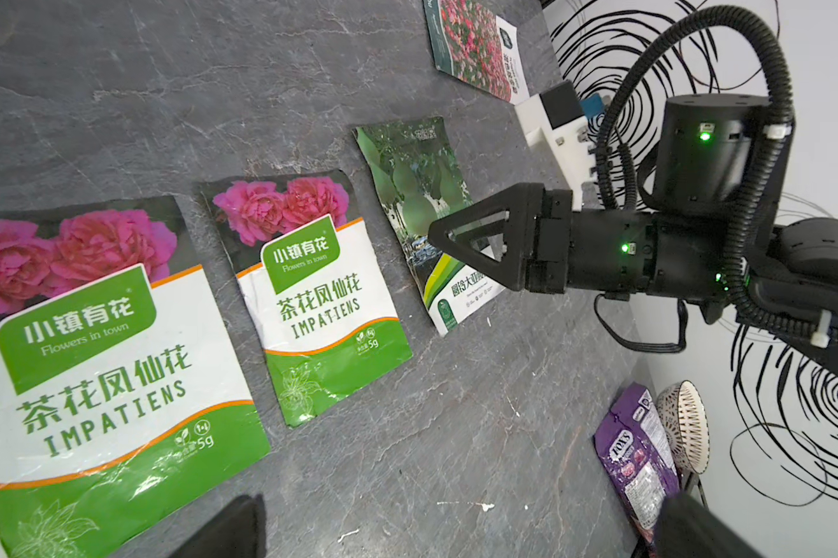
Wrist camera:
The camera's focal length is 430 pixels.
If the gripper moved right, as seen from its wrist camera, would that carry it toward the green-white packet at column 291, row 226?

no

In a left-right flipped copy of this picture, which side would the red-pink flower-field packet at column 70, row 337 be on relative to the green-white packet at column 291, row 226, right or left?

right

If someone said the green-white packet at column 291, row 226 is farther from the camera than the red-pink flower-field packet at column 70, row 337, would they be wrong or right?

right

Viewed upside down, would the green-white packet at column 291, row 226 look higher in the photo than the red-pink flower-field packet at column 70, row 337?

no

